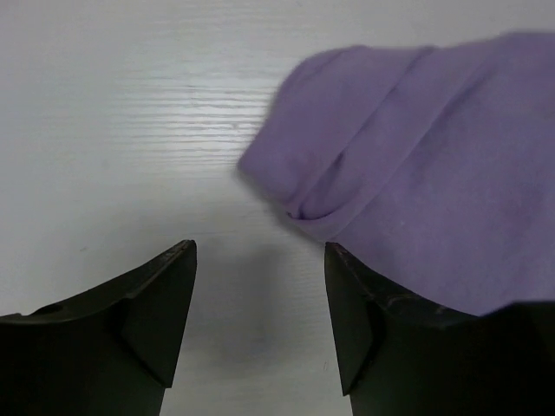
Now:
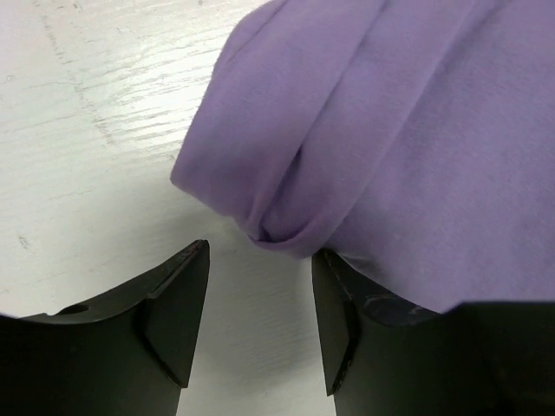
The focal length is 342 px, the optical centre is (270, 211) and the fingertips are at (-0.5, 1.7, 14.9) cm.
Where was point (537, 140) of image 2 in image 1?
[500, 169]
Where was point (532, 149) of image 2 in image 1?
[497, 174]
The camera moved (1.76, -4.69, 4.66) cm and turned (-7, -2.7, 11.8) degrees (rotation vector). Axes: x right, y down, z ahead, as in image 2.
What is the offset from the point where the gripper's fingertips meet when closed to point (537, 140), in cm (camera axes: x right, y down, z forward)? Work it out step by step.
Same point in image 1: (500, 169)
Lens distortion: small
With the camera's turn undone = (500, 169) rotated by (7, 2.7, -11.8) degrees = (513, 72)
Parallax in y = 72 − 140 = -68 px
Pixels from centre = 72 − 211 = -139 px
Depth = (focal length × move down − pixels from centre × move ahead) ÷ parallax = (342 × (-4.69) − (-139) × 4.66) ÷ (-68) = (-1603.98 − (-647.74)) ÷ (-68) = -956.24 ÷ (-68) = 14.1 cm
Right of the camera ≈ 11.2 cm
Down from the camera ≈ -2.9 cm
From the fingertips = (right, down, depth) − fingertips = (11.2, -2.9, 14.1) − (-0.5, 1.7, 14.9) = (11.7, -4.6, -0.8) cm
If I closed now, would that point be between the fingertips? no
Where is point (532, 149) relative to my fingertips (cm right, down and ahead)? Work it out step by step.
Same point in image 1: (497, 174)
Lens distortion: small
With the camera's turn undone = (497, 174) rotated by (7, 2.7, -11.8) degrees = (511, 78)
Parallax in y = 78 − 149 = -71 px
Pixels from centre = 78 − 211 = -133 px
Depth = (focal length × move down − pixels from centre × move ahead) ÷ parallax = (342 × (-4.69) − (-133) × 4.66) ÷ (-71) = (-1603.98 − (-619.78)) ÷ (-71) = -984.2 ÷ (-71) = 13.9 cm
Right of the camera = (x − centre x) × depth ÷ focal length = (532 − 270) × 13.9 ÷ 342 = 10.6 cm
Down from the camera = (y − centre y) × depth ÷ focal length = (149 − 211) × 13.9 ÷ 342 = -2.5 cm
From the fingertips = (right, down, depth) − fingertips = (10.6, -2.5, 13.9) − (-0.5, 1.7, 14.9) = (11.1, -4.2, -1.0) cm
If I closed now, would that point be between the fingertips? no
